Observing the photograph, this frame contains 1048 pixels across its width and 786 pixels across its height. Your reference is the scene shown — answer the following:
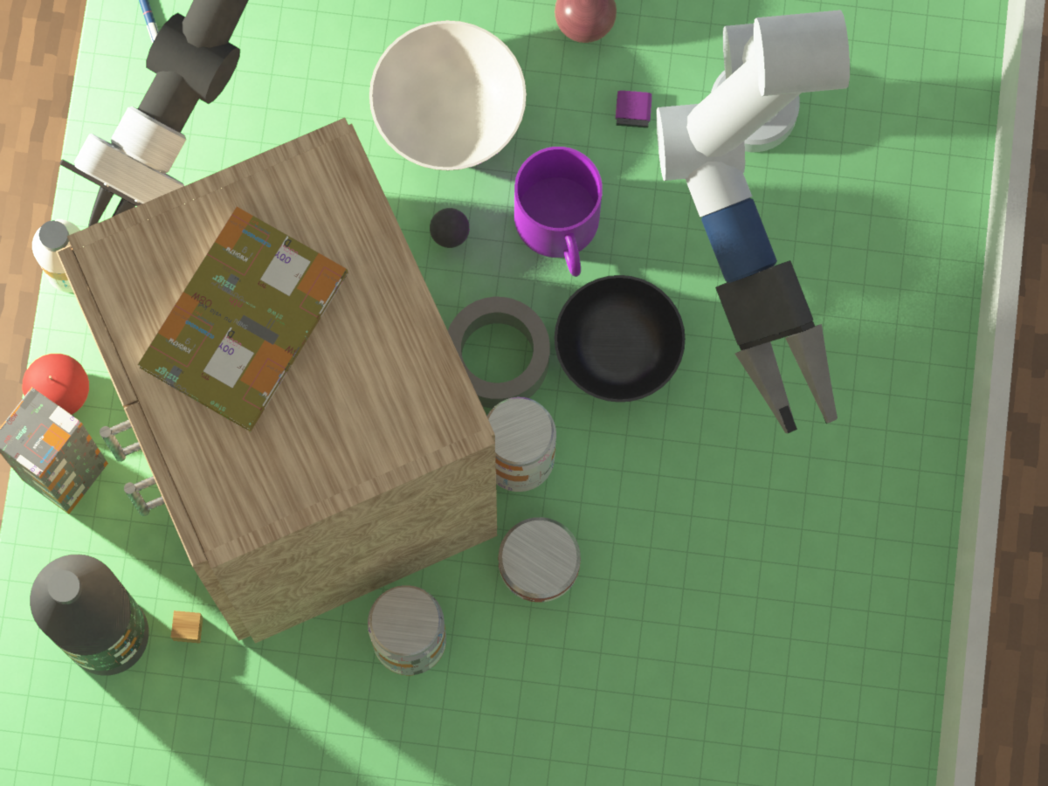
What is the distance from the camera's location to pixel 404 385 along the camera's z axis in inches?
107.21

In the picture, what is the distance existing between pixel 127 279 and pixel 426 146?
0.597 metres

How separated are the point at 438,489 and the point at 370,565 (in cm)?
24.2

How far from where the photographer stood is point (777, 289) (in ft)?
9.728

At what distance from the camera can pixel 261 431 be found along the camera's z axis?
271.3 cm

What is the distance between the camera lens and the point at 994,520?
9.972 ft

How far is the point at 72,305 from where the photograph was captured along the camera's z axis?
3.227 m

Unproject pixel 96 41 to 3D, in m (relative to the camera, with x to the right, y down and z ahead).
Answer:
(-0.463, -0.381, 3.292)

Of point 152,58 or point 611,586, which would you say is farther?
point 611,586

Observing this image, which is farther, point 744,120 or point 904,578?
point 904,578

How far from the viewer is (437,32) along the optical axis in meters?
3.253

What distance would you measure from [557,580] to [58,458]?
0.528m

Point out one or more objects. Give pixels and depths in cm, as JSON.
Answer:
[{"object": "ball", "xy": [585, 18], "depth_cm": 323.5}, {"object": "jar", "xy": [522, 444], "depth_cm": 305.5}]

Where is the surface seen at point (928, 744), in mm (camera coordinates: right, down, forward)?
(417, 362, 3128)

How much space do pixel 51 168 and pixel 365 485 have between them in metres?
1.392

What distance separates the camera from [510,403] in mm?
3064

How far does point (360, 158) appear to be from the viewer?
277.0cm
